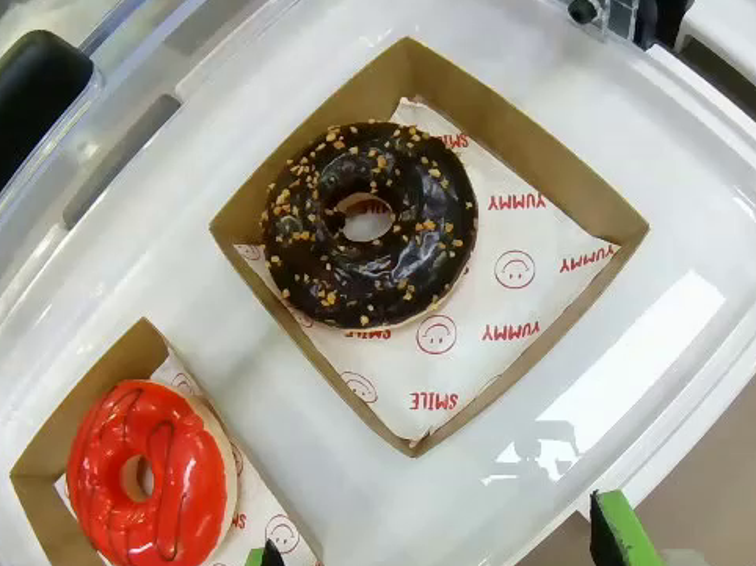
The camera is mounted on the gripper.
the brown cardboard box at <407, 69> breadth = 0.146 m
3D dist the red donut at <156, 538> to the dark sprinkled donut at <380, 281> = 0.148 m
object width the dark sprinkled donut at <380, 281> = 0.089 m
